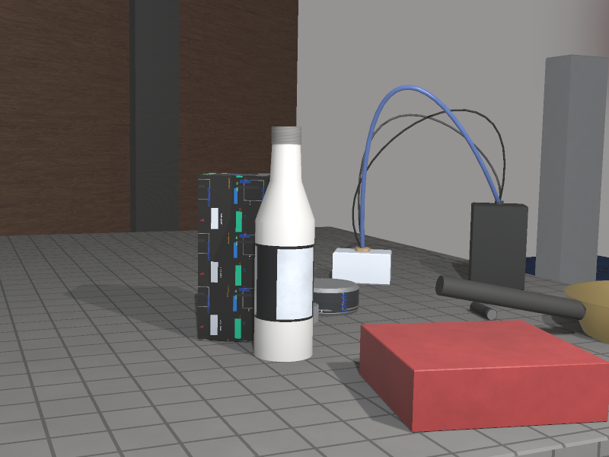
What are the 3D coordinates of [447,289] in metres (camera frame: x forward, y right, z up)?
(0.850, 0.154, -0.065)

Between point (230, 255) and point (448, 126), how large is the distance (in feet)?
1.764

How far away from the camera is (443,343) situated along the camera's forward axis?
673 millimetres

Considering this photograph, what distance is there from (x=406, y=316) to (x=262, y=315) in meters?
0.275

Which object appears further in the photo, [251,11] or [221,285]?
[251,11]

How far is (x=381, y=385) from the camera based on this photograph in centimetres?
67.5

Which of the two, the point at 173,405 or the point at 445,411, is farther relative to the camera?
the point at 173,405

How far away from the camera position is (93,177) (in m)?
3.862

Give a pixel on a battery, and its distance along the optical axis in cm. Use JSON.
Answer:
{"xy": [483, 311], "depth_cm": 99.5}

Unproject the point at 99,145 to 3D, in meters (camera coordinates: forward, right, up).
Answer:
(3.888, -1.004, 0.408)

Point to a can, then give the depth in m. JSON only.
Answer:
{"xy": [336, 296], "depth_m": 0.991}

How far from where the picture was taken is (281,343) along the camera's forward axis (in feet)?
2.569

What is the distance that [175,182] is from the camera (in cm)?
329.1

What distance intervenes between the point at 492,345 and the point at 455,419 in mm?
93

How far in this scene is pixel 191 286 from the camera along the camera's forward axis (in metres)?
1.186

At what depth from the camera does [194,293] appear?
112.8 cm

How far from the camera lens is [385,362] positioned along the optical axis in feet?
2.177

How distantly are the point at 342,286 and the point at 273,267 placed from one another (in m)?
0.251

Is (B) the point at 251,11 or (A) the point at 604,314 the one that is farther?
(B) the point at 251,11
